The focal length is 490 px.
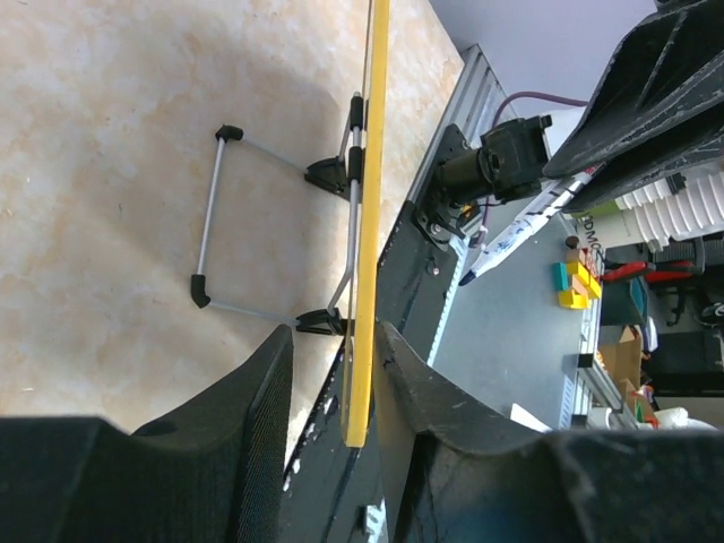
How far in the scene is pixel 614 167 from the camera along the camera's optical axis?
0.20 m

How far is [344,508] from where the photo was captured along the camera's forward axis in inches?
17.09

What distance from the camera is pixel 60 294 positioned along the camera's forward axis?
0.960ft

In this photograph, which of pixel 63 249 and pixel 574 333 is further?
pixel 574 333

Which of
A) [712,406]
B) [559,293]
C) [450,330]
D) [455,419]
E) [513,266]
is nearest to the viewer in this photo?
[455,419]

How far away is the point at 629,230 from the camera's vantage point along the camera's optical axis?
97.7 cm

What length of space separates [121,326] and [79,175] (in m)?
0.10

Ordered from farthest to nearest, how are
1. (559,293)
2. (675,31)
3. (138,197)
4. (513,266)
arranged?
(559,293), (513,266), (138,197), (675,31)

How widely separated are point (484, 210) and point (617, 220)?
1.375ft

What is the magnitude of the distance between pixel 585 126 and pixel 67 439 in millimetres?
219

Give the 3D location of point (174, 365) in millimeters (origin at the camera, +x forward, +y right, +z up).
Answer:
(341, -134, -67)

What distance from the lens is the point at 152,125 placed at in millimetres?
359

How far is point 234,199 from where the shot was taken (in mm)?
404

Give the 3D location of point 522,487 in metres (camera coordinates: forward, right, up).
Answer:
(0.041, 0.013, -0.018)

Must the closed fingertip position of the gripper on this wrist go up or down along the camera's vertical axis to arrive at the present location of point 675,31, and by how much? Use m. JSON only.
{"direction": "up", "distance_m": 0.113}

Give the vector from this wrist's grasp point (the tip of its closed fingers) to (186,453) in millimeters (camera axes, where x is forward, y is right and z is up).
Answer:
(-103, -8, 2)

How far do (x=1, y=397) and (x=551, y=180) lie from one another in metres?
0.31

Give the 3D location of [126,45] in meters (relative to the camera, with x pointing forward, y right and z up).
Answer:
(0.353, -0.177, 0.169)

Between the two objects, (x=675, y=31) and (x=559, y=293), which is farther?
(x=559, y=293)

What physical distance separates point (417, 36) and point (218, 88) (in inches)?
14.96

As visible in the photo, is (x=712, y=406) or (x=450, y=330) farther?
(x=712, y=406)

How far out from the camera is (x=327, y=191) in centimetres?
49.2

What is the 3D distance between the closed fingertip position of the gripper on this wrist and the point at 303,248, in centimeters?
31.1

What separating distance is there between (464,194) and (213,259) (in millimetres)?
356

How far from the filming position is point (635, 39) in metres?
0.21

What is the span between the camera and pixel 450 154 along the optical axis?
0.68 meters

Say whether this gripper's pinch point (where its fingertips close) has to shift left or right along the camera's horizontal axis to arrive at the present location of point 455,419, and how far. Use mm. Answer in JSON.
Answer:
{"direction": "right", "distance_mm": 24}
